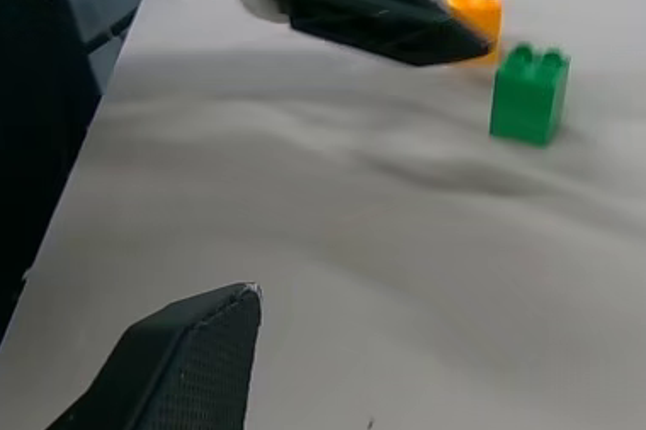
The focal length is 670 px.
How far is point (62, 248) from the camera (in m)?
0.297
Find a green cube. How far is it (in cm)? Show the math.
Position in the image: (529, 82)
Endpoints: (521, 139), (535, 52)
Size in the image = sqrt((535 - 521)^2 + (139 - 52)^2) = 88 px
Physical size ≈ 4.5 cm
Depth = focal length * physical size / size in the image = 670 * 4.5 / 88 = 34.3 cm
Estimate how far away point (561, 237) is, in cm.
29.7
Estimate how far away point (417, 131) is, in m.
0.358
